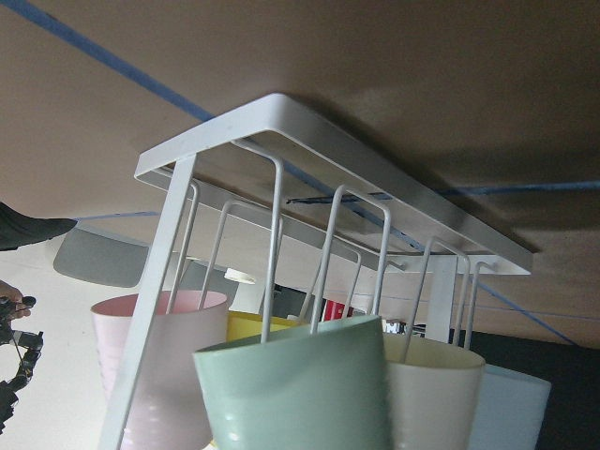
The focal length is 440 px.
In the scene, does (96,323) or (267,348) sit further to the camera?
(96,323)

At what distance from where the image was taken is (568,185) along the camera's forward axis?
184 millimetres

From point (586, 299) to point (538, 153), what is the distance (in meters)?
0.312

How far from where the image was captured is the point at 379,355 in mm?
158

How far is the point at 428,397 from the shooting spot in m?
0.186

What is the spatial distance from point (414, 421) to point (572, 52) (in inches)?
5.90

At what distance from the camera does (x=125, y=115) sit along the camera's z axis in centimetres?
20.3

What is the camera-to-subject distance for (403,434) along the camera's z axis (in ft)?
0.615

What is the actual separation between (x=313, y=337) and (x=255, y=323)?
0.440 feet

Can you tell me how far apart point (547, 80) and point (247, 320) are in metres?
0.204

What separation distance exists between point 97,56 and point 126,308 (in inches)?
6.41

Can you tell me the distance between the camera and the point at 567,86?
0.405ft

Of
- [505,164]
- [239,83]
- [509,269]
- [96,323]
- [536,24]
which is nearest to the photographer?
[536,24]

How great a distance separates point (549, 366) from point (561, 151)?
860 mm

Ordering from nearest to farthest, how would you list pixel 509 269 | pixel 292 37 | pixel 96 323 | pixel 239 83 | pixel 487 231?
1. pixel 292 37
2. pixel 239 83
3. pixel 96 323
4. pixel 487 231
5. pixel 509 269

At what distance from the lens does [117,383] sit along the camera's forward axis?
17.8 cm

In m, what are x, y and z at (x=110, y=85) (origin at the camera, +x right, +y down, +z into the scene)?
(-0.077, -0.058, 0.177)

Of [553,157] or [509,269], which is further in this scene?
[509,269]

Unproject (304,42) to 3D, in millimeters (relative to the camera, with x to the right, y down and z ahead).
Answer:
(1, -54, 128)

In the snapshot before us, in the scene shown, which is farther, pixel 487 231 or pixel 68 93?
pixel 487 231

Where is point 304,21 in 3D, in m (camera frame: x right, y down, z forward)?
(0.001, -0.056, 0.119)

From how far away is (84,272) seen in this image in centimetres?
222.6

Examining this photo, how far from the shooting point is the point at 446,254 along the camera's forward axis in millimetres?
346
